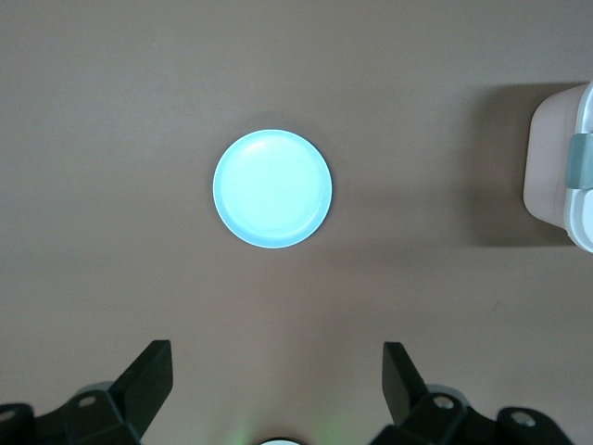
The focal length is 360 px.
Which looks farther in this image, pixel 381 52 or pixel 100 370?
pixel 100 370

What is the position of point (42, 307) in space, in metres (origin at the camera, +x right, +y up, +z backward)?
(-0.448, -0.141, -0.620)

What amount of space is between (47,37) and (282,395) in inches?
27.37

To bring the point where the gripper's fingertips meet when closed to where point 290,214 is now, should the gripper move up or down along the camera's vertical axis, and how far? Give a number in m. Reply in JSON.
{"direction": "up", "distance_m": 0.081}

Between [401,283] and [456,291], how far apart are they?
0.317 ft

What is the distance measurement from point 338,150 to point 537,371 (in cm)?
53.8

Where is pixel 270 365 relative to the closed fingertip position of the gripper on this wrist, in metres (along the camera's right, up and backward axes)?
(-0.042, -0.188, -0.479)

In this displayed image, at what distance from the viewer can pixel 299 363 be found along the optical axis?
0.642 meters

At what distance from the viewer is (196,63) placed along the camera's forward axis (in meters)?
0.540

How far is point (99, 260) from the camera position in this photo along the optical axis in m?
0.603

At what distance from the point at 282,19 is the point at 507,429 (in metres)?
0.569

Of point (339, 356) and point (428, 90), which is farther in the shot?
point (339, 356)

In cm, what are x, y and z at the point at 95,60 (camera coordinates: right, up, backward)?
(-30.8, 25.1, -53.9)

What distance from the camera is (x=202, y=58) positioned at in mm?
538

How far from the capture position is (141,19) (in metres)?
0.527

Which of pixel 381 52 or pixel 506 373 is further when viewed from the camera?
pixel 506 373

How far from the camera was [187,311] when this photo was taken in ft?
2.041

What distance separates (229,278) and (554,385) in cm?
62.1

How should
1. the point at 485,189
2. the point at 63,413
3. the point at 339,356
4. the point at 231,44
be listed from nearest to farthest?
the point at 63,413
the point at 231,44
the point at 485,189
the point at 339,356

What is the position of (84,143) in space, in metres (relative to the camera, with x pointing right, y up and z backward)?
(-0.340, 0.132, -0.564)

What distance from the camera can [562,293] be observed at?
61.4 cm

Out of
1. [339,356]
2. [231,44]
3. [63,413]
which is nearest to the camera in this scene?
[63,413]

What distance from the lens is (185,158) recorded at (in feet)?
1.865

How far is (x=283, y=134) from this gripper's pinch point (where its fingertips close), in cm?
43.2

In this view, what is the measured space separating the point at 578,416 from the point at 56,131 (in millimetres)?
1037

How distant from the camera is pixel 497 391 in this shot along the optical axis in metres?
0.654

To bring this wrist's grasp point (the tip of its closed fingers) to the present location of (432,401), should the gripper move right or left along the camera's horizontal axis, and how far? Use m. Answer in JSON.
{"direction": "right", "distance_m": 0.050}
